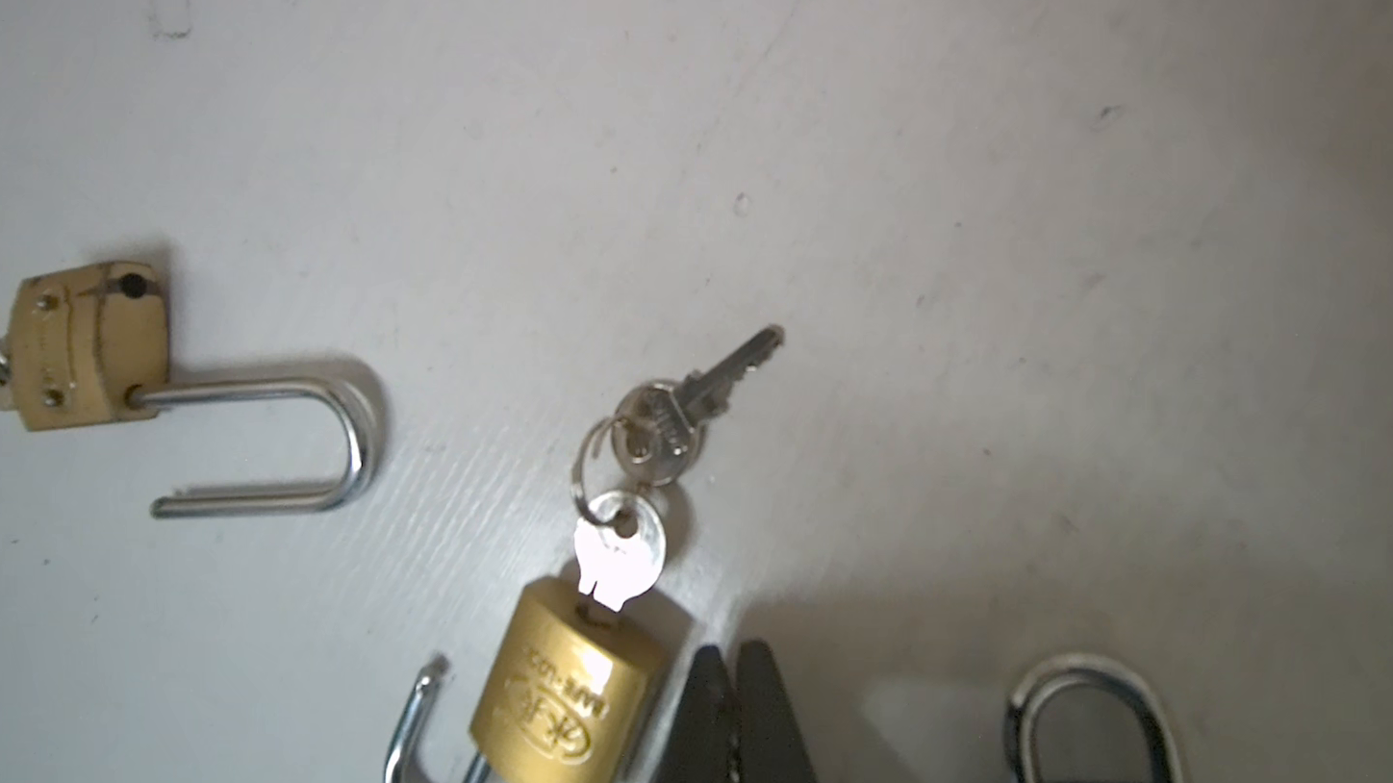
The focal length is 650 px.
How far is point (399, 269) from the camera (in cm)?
12.1
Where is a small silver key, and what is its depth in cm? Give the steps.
Position in the image: (623, 560)
Edge pixels: (576, 554), (665, 546)
Apparent size = sqrt((665 - 576)**2 + (554 - 546)**2) = 89 px
True size ~ 1.4 cm
Depth = focal length * true size / apparent size = 650 * 1.4 / 89 = 10.2 cm
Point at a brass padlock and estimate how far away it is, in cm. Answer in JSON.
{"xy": [78, 367], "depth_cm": 12.6}
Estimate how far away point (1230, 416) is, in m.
0.086
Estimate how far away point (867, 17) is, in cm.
10.3
